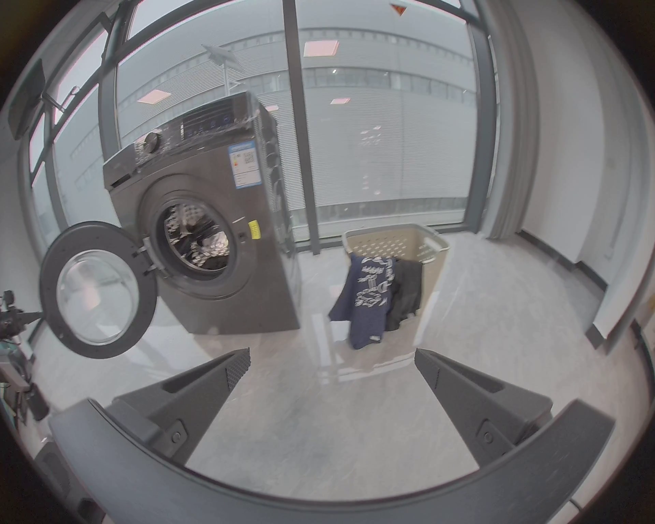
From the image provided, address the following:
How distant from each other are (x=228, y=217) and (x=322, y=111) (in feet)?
3.146

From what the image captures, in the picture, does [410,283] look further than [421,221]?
No

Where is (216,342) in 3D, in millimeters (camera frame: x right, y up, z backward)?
(-513, -374, -690)

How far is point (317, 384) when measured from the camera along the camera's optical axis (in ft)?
1.767

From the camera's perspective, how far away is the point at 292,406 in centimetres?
47.6

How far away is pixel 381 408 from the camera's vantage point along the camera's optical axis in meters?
0.449

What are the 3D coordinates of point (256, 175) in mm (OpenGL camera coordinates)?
(-178, 214, -396)

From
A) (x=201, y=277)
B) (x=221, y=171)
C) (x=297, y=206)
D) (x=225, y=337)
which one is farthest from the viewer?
(x=297, y=206)

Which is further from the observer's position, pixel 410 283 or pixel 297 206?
pixel 297 206

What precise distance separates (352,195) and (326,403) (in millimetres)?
1223

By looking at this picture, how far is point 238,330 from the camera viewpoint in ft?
2.320

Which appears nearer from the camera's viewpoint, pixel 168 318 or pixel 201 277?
pixel 201 277

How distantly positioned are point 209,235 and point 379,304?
0.835 m

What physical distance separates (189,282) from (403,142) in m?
1.482

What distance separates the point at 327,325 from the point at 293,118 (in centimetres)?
112.0

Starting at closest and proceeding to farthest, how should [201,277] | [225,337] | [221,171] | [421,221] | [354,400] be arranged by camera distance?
[221,171]
[354,400]
[201,277]
[225,337]
[421,221]

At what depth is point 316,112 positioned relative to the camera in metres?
0.898

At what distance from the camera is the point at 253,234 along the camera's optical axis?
480 mm

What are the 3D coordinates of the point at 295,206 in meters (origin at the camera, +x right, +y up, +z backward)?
(-0.225, 0.382, -1.178)

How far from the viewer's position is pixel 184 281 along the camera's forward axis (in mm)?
548

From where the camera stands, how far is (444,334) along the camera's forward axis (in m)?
0.637

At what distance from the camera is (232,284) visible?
22.50 inches

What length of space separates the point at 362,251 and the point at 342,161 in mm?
710
